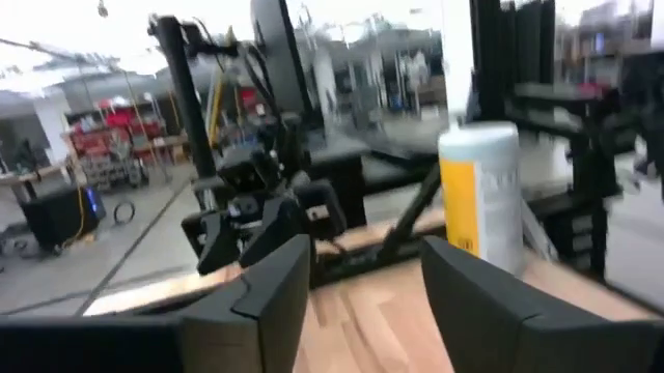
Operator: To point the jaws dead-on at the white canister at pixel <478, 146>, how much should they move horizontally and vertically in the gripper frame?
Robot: 0.175 meters to the right, then 0.041 meters down.
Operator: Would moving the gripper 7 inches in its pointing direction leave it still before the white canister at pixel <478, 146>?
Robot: Yes.
